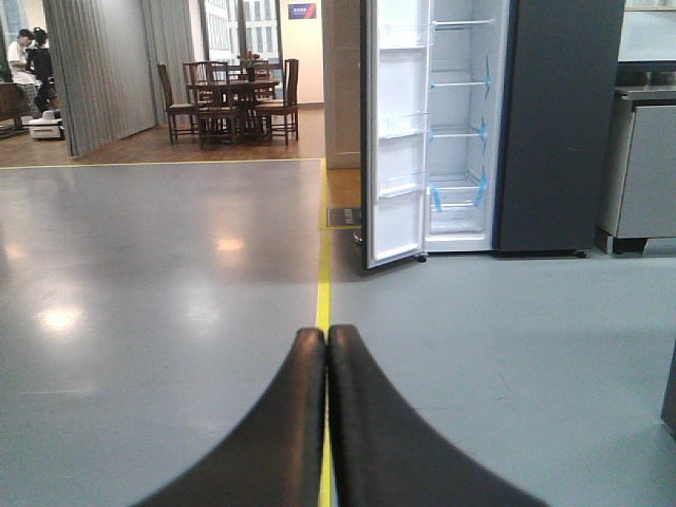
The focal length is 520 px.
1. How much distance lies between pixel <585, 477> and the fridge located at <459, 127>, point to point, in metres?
My estimate is 2.065 metres.
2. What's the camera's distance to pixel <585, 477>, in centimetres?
Approximately 127.6 centimetres.
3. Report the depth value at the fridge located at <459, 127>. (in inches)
Maybe 116.6 inches.
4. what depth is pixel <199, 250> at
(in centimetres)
I'd estimate 292.9 centimetres.
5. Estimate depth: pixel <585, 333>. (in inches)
I'd say 75.5 inches.
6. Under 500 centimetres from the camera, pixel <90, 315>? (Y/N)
Y
